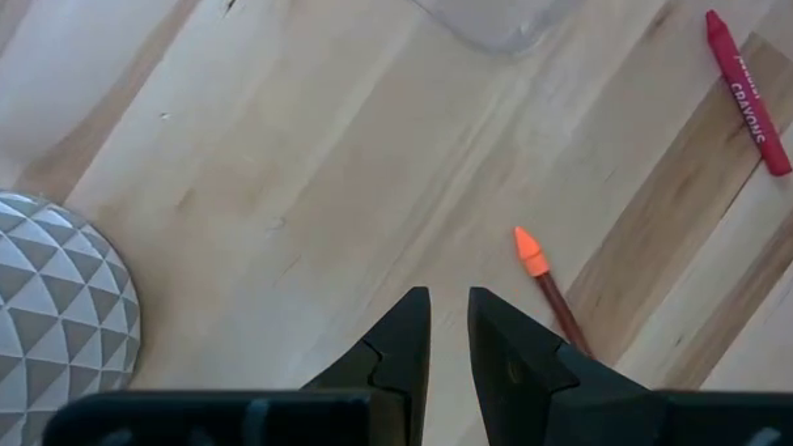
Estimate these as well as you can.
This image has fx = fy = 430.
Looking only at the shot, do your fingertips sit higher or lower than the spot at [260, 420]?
higher

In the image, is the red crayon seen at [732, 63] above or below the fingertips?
above

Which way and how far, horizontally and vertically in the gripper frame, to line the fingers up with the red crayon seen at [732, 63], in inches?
right by 5.6 inches; up by 2.5 inches

